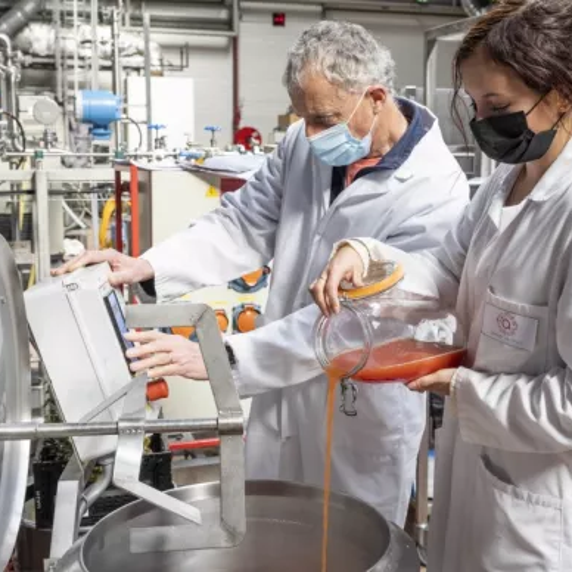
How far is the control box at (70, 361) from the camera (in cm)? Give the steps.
Edge pixels: (60, 275), (114, 451)
True size ≈ 24.9 cm
Size in the image = √((114 − 60)² + (451 − 275)²) = 184 px
Focal length ≈ 880 px
Distance from the camera = focal length × true size / size in the image = 880 × 24.9 / 184 = 119.1 cm
